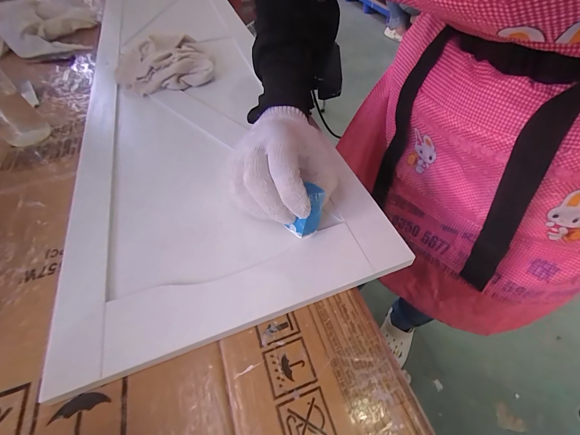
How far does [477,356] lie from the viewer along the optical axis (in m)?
0.914

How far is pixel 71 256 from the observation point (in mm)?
282

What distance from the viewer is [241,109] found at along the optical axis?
1.441 feet

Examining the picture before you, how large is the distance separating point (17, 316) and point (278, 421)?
0.782 feet

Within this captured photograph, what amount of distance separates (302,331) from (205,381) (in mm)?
78

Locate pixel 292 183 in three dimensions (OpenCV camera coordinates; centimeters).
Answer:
(0.2, -2.8, 23.6)

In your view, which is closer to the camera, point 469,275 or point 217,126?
point 469,275

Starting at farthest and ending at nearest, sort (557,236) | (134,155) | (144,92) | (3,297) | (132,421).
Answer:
(144,92)
(134,155)
(557,236)
(3,297)
(132,421)

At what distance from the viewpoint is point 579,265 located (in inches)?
12.70

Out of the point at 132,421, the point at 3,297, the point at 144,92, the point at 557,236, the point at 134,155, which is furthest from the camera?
the point at 144,92

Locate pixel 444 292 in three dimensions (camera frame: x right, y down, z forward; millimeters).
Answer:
(237, 113, 445)

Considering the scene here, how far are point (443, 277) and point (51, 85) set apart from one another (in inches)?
28.08

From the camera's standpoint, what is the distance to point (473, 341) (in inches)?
36.81

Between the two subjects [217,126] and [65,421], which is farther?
[217,126]

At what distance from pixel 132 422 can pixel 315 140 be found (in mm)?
264

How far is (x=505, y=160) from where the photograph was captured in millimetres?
279

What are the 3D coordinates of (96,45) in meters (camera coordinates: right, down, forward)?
(-0.386, -0.345, 0.585)

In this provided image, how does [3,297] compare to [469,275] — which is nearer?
[3,297]

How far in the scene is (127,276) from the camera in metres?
0.266

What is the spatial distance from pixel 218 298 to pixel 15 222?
253 millimetres

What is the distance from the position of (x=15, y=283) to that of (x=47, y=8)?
67.0 cm

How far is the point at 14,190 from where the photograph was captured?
1.176 feet

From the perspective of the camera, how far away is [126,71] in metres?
0.467
